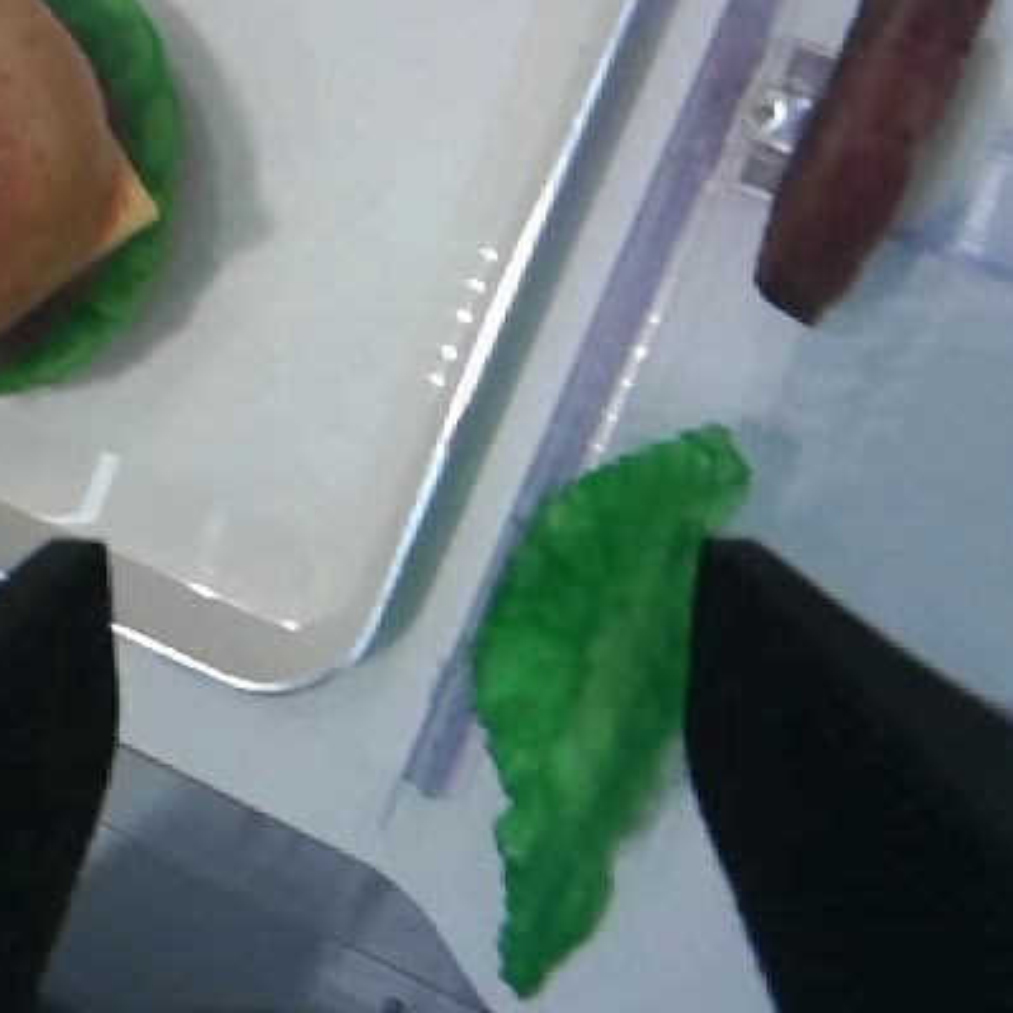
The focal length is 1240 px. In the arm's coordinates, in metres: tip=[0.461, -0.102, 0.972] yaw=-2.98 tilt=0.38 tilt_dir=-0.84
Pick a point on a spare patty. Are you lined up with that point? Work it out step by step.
Spare patty: pixel (877, 85)
Going straight down, the gripper lands at: (556, 419)
Error right in the image ≈ 0.058 m
Error up in the image ≈ 0.065 m
Image right, in the arm's axes = (cos(yaw), sin(yaw)) = (cos(-2.98), sin(-2.98)) = (-0.987, -0.161)
Image up, in the arm's axes = (-sin(yaw), cos(yaw)) = (0.161, -0.987)
Move = error right × image right + error up × image up = 0.058 × (-0.987, -0.161) + 0.065 × (0.161, -0.987) = (-0.047, -0.073) m
New position = tip + move = (0.461, -0.102) + (-0.047, -0.073) = (0.414, -0.175) m
Length of the move = √((-0.047)² + (-0.073)²) = 0.087 m
Lined up (within 0.02 m)? 0.087 ≥ 0.02, so no
